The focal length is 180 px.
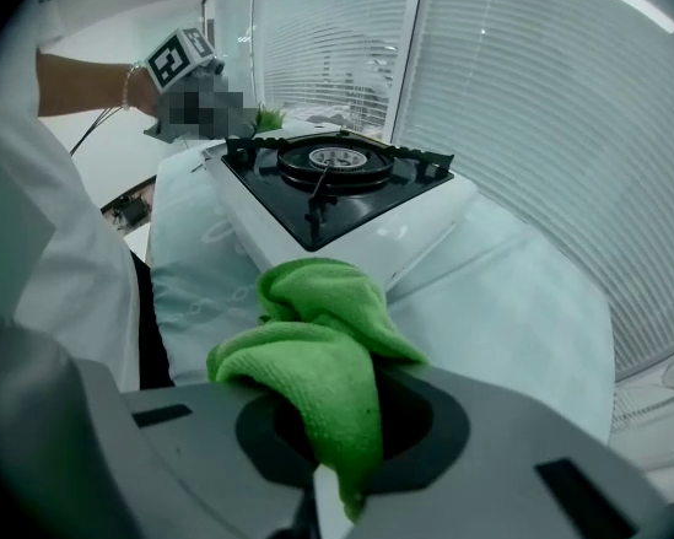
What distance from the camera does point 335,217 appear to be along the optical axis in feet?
0.412

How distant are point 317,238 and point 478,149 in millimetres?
476

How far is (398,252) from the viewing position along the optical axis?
0.393 ft

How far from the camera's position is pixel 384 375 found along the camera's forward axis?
80mm

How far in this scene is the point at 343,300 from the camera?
0.318 feet

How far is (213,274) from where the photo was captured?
0.627ft

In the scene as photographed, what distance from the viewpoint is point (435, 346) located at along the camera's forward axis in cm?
14.7

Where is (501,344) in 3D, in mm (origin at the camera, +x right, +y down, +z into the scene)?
(168, 80, 142)

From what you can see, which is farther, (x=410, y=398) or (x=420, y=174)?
(x=420, y=174)

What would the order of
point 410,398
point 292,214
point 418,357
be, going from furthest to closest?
1. point 292,214
2. point 418,357
3. point 410,398

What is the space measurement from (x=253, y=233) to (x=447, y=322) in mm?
185

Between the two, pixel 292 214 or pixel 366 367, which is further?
pixel 292 214

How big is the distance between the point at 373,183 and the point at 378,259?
0.090 m

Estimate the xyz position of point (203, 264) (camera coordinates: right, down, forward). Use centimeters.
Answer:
(-16.0, -0.5, 19.9)

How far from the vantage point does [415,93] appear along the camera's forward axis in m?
0.349

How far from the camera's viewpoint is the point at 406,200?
147 millimetres

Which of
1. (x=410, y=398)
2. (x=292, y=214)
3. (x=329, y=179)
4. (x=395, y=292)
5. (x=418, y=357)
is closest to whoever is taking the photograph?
(x=410, y=398)

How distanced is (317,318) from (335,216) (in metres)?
0.070

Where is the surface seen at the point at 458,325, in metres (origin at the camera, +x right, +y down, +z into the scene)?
(0.120, 0.058, 0.158)

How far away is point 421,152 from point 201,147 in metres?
0.679

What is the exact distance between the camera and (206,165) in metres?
0.189

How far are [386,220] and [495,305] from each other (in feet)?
0.566

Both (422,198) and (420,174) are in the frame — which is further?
(420,174)
